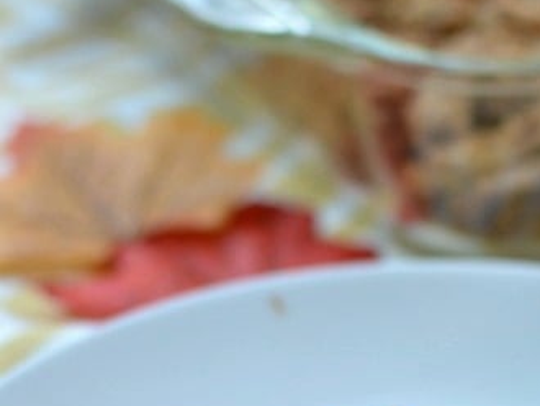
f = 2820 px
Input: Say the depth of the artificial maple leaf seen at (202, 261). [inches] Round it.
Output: Roughly 25 inches
